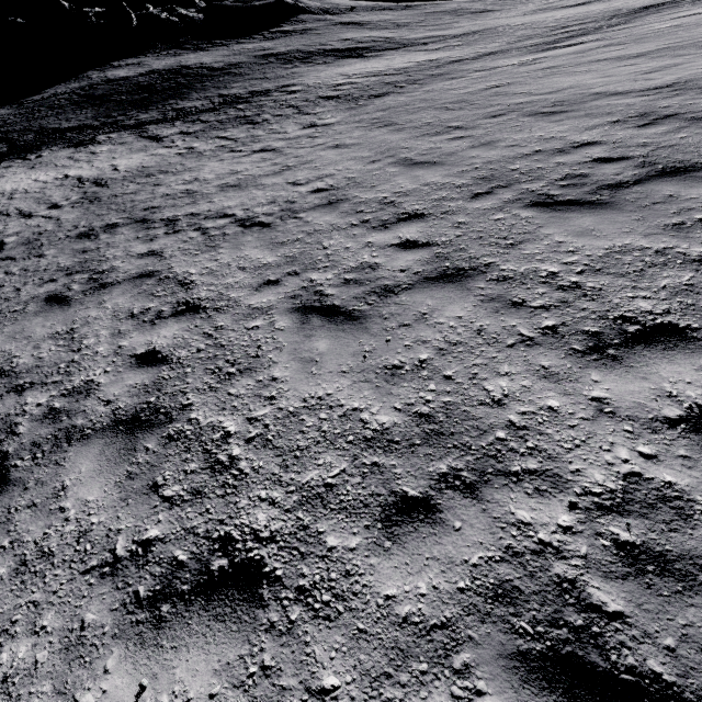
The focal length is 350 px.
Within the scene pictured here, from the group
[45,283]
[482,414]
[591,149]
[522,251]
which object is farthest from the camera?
[45,283]

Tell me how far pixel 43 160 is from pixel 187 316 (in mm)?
24366

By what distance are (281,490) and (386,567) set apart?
102cm

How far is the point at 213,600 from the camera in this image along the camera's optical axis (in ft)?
7.83

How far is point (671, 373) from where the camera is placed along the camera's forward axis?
114 inches

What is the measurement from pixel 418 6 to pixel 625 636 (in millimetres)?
88790

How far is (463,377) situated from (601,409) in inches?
43.1

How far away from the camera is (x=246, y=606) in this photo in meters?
2.32

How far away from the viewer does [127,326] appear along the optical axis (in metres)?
5.50

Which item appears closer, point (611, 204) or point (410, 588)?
point (410, 588)

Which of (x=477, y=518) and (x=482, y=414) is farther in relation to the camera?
(x=482, y=414)

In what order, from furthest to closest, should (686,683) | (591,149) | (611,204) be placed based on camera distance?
1. (591,149)
2. (611,204)
3. (686,683)

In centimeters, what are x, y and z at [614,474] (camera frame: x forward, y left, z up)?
(243, -183, -85)

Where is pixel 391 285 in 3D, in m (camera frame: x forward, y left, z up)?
(4.77, -0.54, 0.89)

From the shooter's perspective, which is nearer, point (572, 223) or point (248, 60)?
point (572, 223)

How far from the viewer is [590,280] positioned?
3.98 metres

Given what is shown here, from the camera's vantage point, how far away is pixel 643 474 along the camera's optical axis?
239 cm

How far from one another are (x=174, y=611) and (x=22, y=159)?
1235 inches

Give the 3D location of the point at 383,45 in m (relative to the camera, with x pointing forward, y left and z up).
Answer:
(34.34, -3.17, 29.89)

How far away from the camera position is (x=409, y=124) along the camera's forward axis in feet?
38.4

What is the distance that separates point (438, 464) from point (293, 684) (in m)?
1.61

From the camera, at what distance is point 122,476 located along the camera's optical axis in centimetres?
334

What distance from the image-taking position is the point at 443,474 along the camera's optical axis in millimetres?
2689
